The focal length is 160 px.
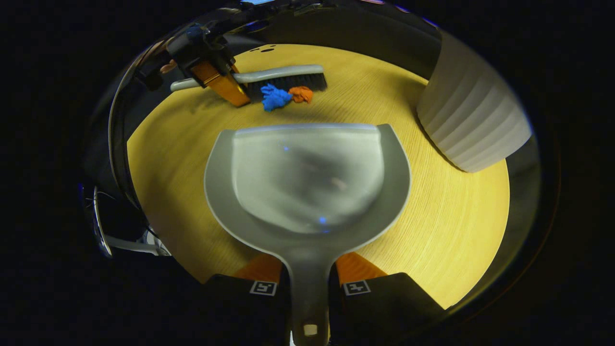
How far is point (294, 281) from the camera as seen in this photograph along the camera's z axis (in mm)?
83

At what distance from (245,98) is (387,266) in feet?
1.041

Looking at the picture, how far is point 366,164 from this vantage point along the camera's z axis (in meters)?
0.158

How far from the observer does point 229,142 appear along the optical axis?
163 millimetres

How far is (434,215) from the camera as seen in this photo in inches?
5.52

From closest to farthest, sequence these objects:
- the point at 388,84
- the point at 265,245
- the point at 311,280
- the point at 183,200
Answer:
the point at 311,280, the point at 265,245, the point at 183,200, the point at 388,84

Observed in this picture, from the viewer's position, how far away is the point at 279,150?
167 millimetres

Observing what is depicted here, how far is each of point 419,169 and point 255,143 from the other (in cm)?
21.0

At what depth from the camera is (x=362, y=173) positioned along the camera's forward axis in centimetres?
15.6

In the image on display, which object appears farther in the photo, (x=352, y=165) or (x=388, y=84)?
(x=388, y=84)

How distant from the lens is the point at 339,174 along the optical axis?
6.24 inches

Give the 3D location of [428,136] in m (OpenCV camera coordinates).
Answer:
(0.194, -0.073, 0.183)

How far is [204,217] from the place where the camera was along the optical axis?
15.0cm

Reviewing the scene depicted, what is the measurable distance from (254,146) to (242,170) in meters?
0.035

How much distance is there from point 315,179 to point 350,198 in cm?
4.3

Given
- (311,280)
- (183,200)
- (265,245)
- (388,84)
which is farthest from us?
(388,84)

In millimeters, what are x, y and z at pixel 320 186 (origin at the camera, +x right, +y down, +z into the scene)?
(13, 11, 156)

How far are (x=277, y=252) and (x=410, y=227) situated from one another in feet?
0.471

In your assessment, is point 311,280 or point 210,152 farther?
point 210,152

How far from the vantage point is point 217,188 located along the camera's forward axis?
13.6 centimetres

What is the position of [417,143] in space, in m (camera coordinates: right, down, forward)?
(0.158, -0.054, 0.177)

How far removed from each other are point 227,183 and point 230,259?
0.099 m

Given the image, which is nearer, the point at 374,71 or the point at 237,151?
the point at 237,151
